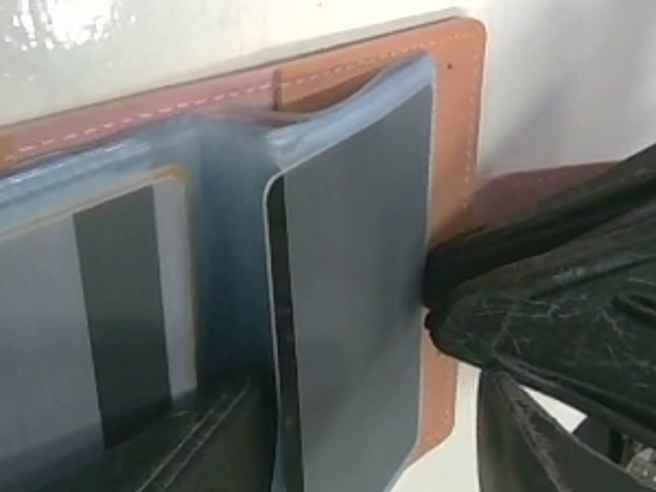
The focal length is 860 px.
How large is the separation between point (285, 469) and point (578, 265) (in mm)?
65

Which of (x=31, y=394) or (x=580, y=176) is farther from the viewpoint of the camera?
(x=580, y=176)

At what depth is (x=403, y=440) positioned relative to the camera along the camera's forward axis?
7.59 inches

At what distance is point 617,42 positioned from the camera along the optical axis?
9.03 inches

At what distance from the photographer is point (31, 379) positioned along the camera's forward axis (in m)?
0.113

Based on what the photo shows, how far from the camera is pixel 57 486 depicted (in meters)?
0.091

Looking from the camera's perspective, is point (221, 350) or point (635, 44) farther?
point (635, 44)

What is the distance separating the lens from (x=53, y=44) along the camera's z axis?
4.25 inches

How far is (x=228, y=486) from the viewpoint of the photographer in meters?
0.111

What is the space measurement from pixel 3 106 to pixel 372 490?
0.114 metres

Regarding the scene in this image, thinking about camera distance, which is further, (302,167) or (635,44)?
(635,44)

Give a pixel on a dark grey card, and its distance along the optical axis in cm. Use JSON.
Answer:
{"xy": [353, 280], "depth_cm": 15.3}

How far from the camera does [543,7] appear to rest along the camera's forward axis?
0.194 metres

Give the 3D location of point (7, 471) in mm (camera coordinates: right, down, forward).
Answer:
(-42, 30, 114)

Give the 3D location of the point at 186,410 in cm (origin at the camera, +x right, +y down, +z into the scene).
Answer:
(-1.9, 2.3, 11.9)

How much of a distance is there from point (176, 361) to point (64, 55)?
0.158ft

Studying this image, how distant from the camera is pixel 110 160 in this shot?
0.115m

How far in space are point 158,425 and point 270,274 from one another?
0.031 metres
